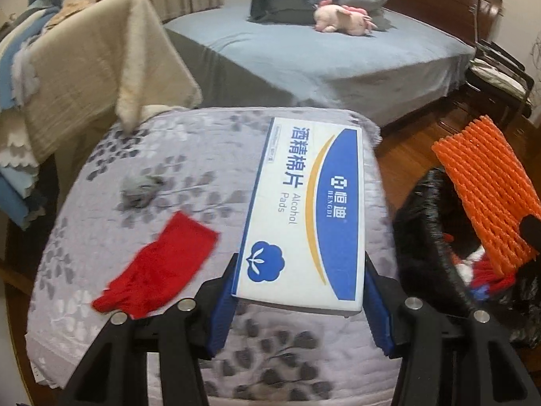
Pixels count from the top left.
width of the white-and-blue box at (302,250) in scene: 5.3 cm
the white-and-blue box at (302,250) z distance from camera: 10.2 cm
